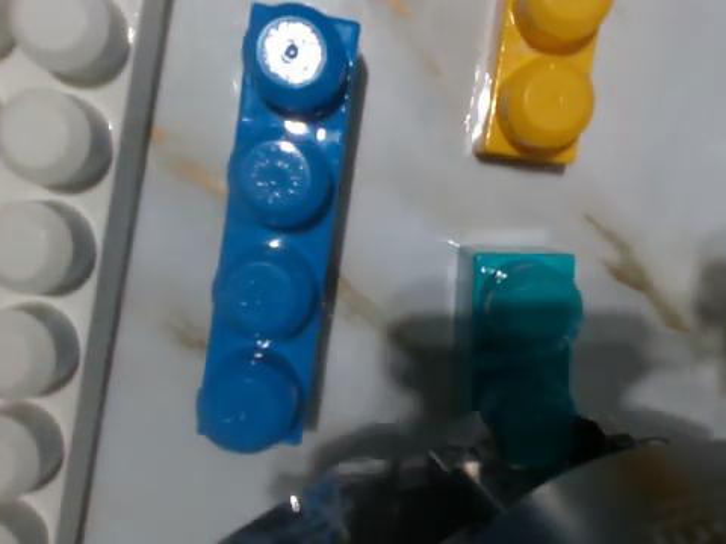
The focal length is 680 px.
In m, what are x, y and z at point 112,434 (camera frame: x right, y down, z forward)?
(-0.091, 0.060, 0.258)

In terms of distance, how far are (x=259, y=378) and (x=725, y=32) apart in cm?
19.7

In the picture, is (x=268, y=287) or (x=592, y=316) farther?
(x=592, y=316)

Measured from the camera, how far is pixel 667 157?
0.24 meters

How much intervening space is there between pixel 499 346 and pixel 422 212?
76mm

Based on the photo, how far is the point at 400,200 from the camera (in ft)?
0.80

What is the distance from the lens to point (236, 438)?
20.1cm

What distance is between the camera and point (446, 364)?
252mm

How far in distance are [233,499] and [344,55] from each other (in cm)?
16.7

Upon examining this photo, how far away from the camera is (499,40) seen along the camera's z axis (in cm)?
22.4

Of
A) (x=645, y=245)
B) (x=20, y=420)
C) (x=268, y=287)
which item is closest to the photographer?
(x=268, y=287)

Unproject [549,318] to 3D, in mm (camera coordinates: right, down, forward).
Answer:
(49, 12, 177)

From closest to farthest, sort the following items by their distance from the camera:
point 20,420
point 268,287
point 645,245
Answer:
point 268,287
point 20,420
point 645,245

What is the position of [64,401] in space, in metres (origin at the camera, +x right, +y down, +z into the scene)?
(-0.097, 0.042, 0.231)

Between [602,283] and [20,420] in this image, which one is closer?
[20,420]

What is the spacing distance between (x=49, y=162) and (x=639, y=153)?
0.635 ft

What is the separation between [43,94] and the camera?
8.17 inches

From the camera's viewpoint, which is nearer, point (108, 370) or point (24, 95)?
point (24, 95)

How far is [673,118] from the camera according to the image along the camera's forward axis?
0.24 m

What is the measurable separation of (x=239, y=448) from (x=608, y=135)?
163 mm

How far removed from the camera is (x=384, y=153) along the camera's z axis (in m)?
0.24

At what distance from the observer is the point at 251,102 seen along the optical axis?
0.20 meters

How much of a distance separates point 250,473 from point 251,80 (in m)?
0.14
